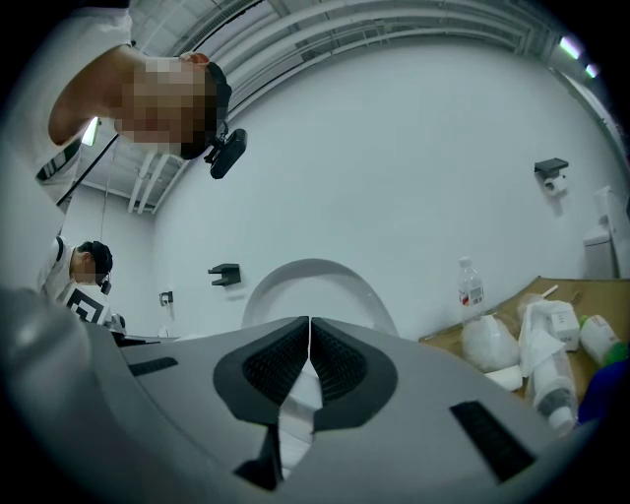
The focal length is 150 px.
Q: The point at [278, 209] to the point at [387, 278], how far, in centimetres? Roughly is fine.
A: 55 centimetres
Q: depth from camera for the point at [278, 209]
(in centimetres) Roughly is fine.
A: 68 centimetres
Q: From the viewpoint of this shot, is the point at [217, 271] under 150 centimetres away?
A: yes
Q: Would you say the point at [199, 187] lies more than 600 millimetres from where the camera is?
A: yes
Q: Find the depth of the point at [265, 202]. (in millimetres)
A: 726 millimetres
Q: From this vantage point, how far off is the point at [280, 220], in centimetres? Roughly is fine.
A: 67 centimetres
